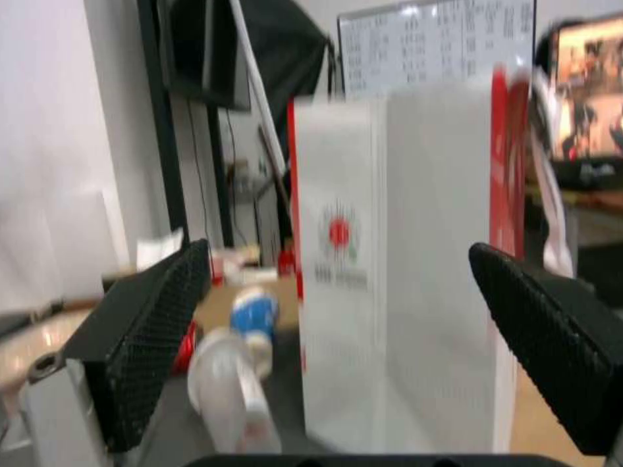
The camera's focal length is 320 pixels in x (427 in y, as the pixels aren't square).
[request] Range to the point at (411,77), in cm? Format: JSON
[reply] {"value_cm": 239.4}
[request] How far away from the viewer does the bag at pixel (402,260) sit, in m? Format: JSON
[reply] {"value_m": 0.263}
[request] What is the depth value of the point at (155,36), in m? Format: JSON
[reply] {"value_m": 0.862}
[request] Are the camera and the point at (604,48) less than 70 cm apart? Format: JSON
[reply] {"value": false}
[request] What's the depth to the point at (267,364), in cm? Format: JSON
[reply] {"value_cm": 49.8}
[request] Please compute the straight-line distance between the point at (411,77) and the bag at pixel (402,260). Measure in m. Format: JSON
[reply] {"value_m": 2.408}
